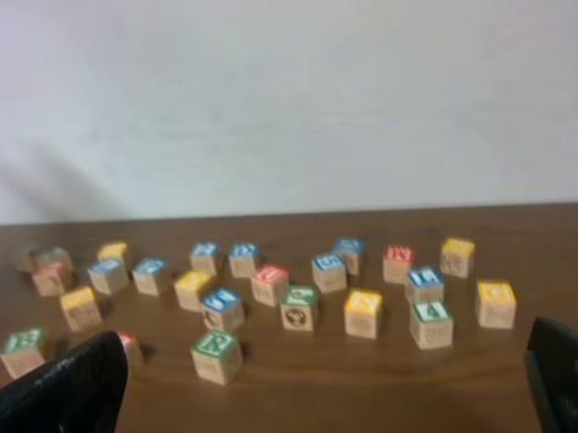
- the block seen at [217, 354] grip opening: 1.6 in
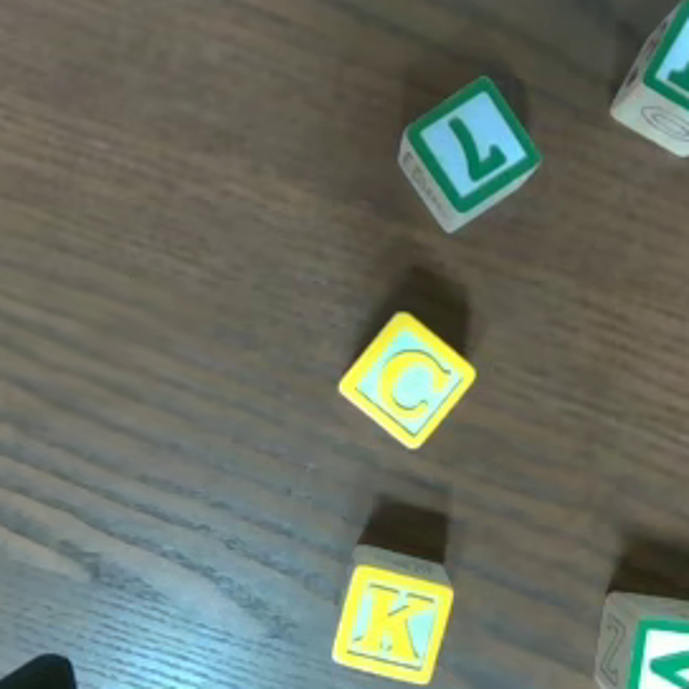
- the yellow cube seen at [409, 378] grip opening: 1.2 in
